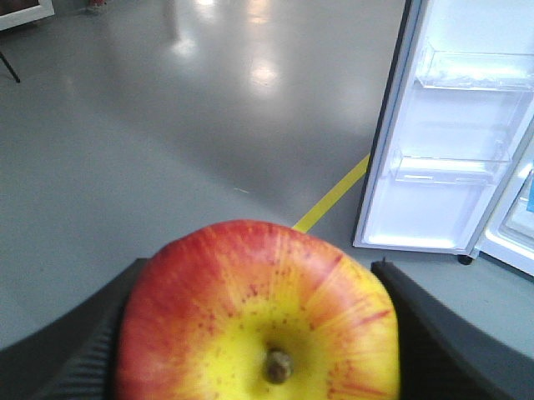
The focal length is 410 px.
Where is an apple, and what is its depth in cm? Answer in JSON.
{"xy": [247, 310], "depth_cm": 8.9}
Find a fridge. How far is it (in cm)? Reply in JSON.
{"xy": [449, 189], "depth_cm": 120.5}
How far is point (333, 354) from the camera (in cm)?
8.7
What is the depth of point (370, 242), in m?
1.363
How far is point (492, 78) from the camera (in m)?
0.923
